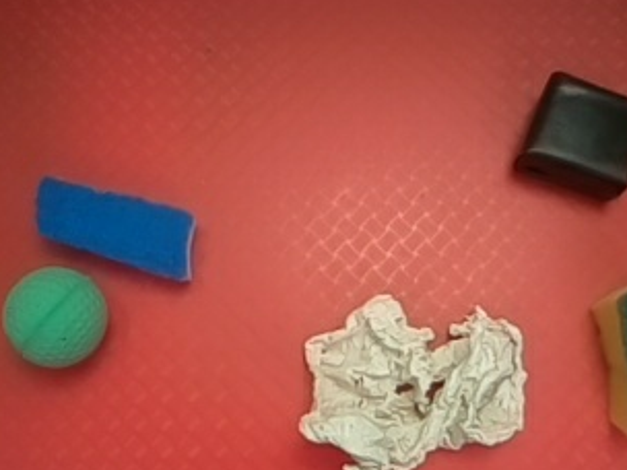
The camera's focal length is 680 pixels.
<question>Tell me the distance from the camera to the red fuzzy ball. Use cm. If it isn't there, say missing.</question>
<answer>missing</answer>
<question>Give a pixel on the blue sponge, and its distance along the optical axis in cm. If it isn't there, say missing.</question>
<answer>114,229, 29.6 cm</answer>
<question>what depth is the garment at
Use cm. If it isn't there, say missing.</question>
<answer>missing</answer>
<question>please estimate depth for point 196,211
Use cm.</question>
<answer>31.1 cm</answer>
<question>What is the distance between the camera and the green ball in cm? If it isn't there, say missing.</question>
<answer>26.2 cm</answer>
